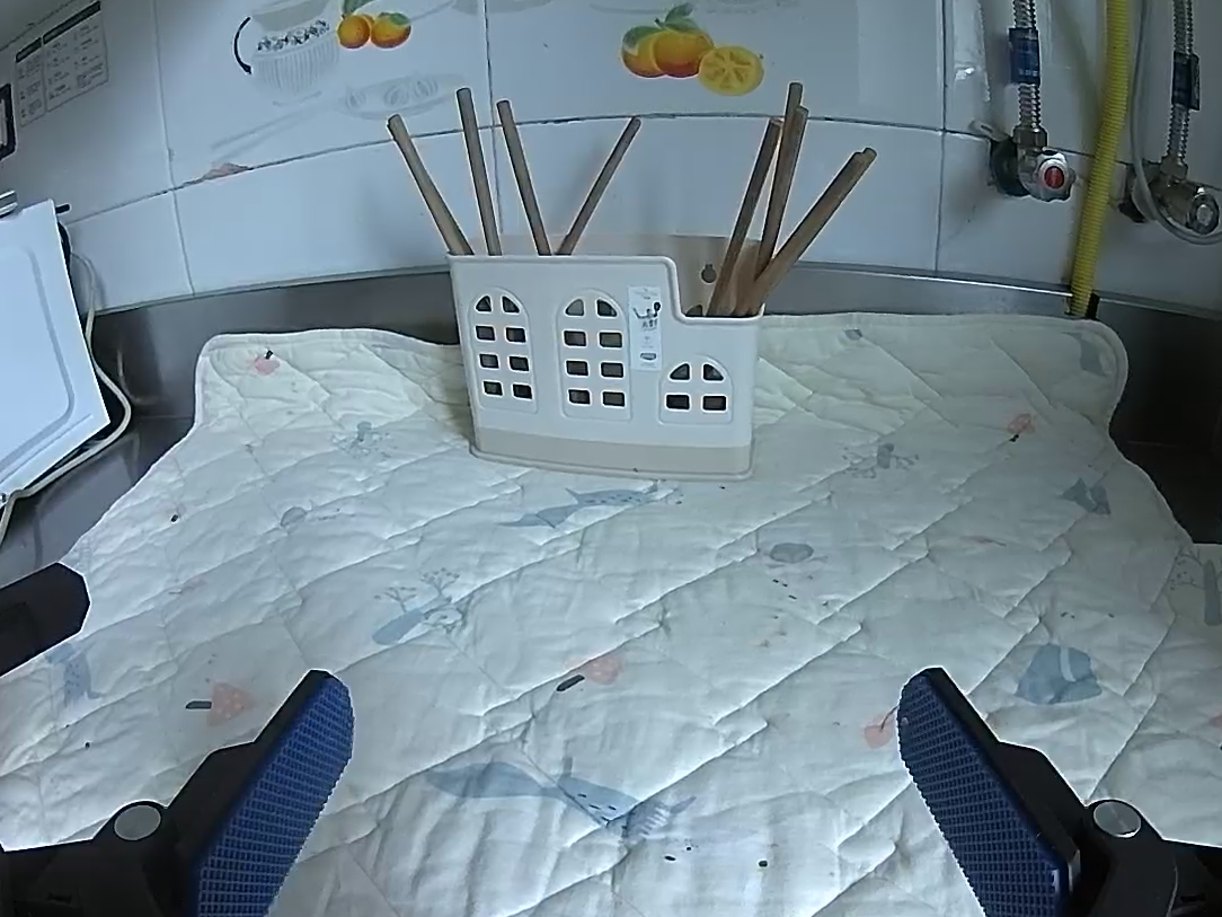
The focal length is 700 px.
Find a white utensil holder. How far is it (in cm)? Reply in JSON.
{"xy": [587, 366], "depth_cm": 42.0}
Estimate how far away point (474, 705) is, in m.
0.283
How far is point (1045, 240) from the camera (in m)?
0.438
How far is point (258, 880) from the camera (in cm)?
6.9
